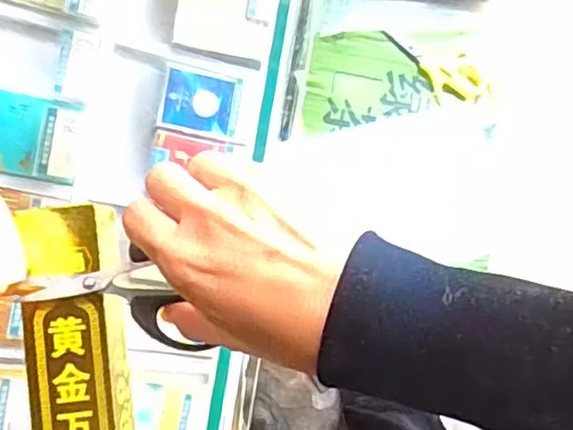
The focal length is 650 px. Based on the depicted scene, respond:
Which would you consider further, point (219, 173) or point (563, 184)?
point (563, 184)

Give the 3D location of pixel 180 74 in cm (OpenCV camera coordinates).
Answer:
(-8.9, -11.8, 54.8)

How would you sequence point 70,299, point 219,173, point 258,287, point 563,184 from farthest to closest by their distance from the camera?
point 563,184
point 70,299
point 219,173
point 258,287

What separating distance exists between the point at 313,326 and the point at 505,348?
71mm

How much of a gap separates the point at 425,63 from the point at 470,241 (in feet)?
0.58

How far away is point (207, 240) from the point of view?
0.27 meters

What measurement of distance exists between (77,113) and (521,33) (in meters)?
0.40

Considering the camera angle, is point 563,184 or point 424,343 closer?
point 424,343

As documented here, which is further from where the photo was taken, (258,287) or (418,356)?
(258,287)

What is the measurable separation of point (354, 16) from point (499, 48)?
13.9 cm

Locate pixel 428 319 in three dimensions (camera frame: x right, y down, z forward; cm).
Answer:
(5.3, 3.9, 23.8)

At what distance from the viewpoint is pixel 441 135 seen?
624 mm

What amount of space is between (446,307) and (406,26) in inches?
17.01

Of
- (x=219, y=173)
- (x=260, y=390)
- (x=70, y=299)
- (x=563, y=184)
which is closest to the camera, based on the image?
(x=219, y=173)

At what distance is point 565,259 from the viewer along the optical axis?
58.5 centimetres

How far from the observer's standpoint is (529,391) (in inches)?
8.89

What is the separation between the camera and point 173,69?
54.6cm

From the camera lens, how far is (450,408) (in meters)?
0.23

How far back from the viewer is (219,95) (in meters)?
0.56

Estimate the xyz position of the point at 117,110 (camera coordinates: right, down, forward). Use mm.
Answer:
(-140, -87, 541)

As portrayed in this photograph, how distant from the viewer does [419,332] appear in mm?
237

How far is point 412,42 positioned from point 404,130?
0.08 m

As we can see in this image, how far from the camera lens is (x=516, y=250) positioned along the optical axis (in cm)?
61.0
